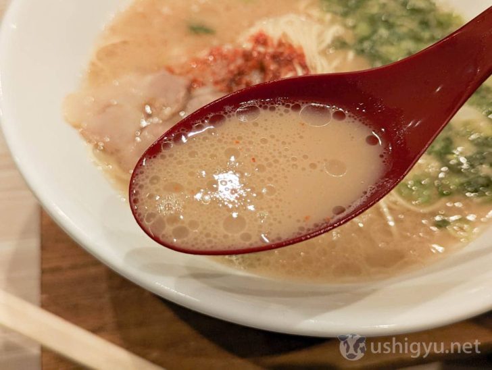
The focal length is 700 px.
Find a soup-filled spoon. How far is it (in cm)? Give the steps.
Location: (302, 150)
Edges: (140, 223), (491, 64)
Size in the image = √((491 - 140)² + (223 - 64)²) = 385 px
Real size ≈ 11.2 cm
Distance = focal length · real size / size in the image = 700 · 11.2 / 385 = 20.4 cm
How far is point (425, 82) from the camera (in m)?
0.208
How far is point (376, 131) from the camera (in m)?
0.207
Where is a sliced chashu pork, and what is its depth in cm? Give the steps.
Location: (134, 113)
Edges: (74, 126), (220, 94)
Size in the image = √((220 - 74)² + (126 - 94)²) = 149 px
Real size ≈ 5.1 cm
Distance = focal length · real size / size in the image = 700 · 5.1 / 149 = 24.0 cm
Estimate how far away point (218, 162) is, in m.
0.199
